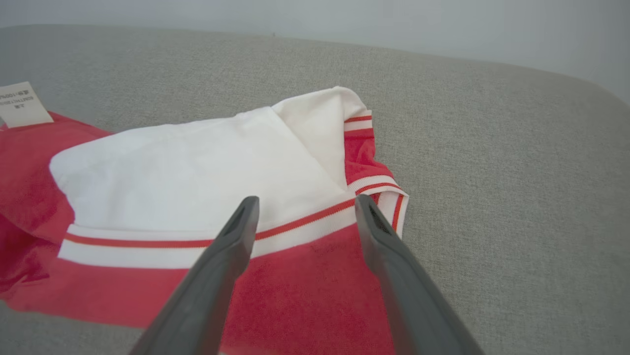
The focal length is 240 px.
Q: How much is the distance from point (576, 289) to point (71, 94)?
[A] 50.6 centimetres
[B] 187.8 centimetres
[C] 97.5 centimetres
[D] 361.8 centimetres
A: A
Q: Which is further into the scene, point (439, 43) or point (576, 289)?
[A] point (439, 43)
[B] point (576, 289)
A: A
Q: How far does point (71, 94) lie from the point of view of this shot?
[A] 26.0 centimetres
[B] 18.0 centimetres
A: A
